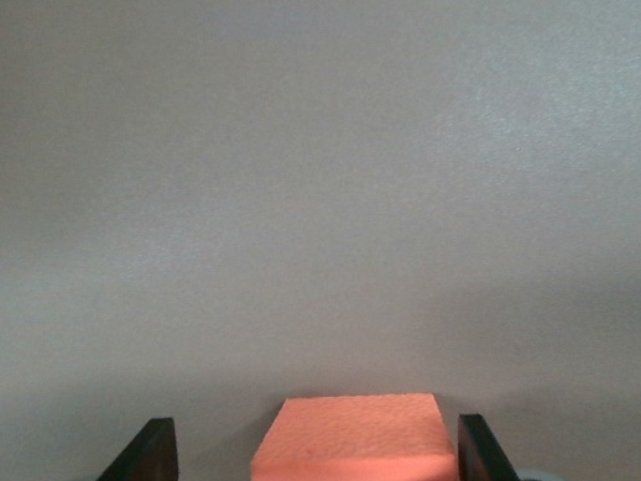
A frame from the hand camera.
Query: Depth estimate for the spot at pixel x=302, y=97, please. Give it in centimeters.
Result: The spot at pixel x=302, y=97 sits about 20.1 cm away.
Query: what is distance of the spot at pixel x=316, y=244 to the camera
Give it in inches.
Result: It's 7.8 in away.
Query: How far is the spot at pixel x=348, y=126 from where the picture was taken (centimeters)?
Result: Roughly 19.8 cm from the viewpoint.
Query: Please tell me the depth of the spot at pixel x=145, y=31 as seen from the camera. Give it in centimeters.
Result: Approximately 21.0 cm.
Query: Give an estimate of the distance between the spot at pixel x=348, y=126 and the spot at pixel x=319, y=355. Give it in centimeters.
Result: That's roughly 9.5 cm.
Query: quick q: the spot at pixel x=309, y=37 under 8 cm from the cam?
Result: No
